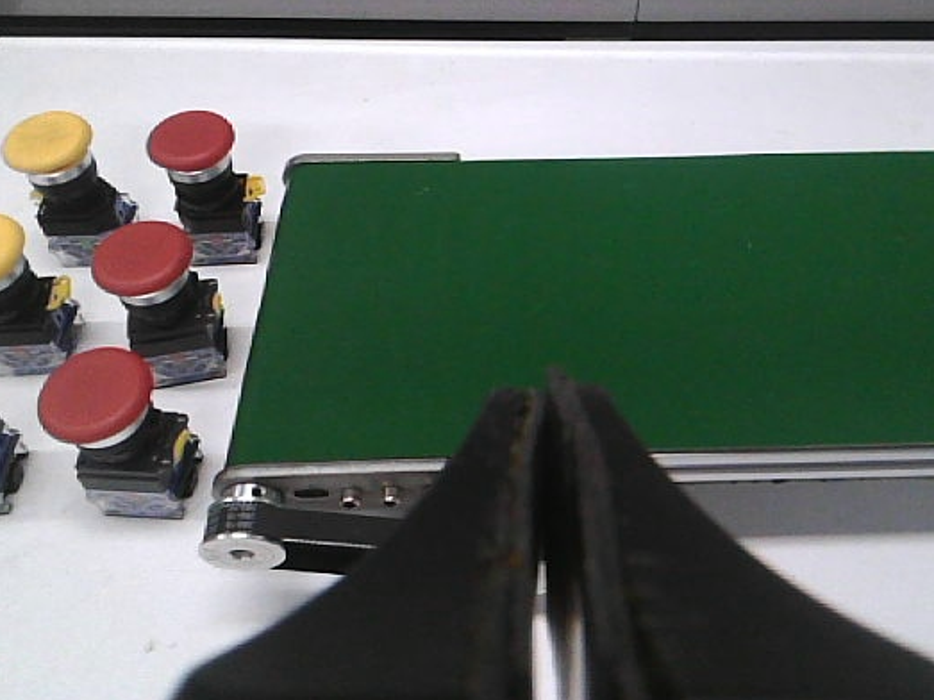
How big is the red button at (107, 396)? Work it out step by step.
Real size ~ 3.7 cm
Endpoints: (40, 396), (150, 396)
Apparent size = 150 - 40 = 110 px
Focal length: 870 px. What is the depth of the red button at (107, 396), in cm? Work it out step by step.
Distance from the camera = focal length * real size / apparent size = 870 * 3.7 / 110 = 29.3 cm
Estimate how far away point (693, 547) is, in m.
0.076
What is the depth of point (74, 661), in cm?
32.0
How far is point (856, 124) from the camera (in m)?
0.526
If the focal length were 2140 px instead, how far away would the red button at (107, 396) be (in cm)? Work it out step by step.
Distance from the camera = focal length * real size / apparent size = 2140 * 3.7 / 110 = 72.0 cm
